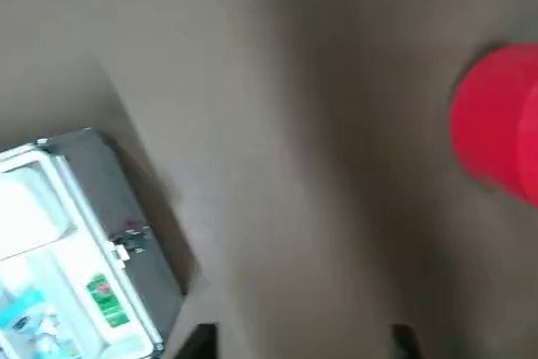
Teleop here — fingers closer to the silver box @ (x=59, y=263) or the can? the can
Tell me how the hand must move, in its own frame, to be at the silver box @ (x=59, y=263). left by 28.0 cm, down by 4.9 cm, forward by 27.9 cm
